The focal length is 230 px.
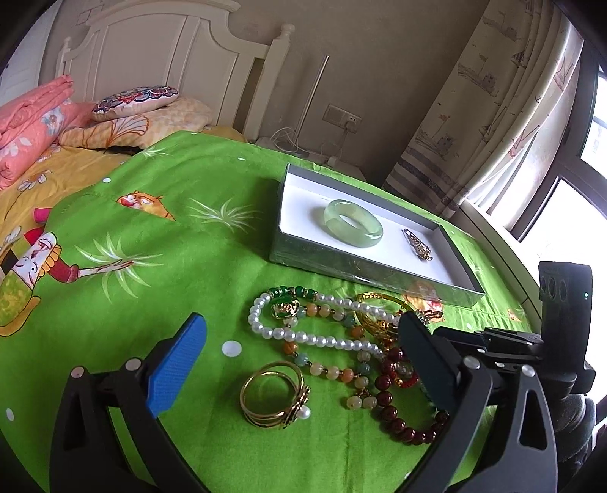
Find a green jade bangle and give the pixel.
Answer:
(353,223)

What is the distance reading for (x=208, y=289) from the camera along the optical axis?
6.24 inches

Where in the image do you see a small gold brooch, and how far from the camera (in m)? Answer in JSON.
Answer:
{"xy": [417, 245], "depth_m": 0.323}

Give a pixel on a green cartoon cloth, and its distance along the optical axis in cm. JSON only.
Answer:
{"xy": [170, 247], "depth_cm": 17.0}

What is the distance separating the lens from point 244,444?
0.091 m

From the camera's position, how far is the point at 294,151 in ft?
3.007

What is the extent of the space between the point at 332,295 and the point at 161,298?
13.8cm

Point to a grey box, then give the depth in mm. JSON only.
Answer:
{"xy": [363, 274], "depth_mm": 210}

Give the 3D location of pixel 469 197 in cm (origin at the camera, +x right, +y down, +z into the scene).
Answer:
(58.5, -18.3, 65.1)

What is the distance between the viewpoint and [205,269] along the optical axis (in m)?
0.170

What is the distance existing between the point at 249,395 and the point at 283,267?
0.373ft

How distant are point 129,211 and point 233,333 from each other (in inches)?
6.20

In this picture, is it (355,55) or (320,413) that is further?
(355,55)

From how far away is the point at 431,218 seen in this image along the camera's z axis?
1.589 feet

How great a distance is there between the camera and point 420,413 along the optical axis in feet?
0.432

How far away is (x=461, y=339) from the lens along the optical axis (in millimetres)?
166

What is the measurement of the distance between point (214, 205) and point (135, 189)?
98 millimetres

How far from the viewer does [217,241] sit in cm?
19.6

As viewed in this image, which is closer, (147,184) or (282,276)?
(282,276)

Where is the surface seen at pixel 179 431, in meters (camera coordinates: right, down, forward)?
(-0.065, 0.096, 0.082)

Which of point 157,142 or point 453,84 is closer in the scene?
point 157,142
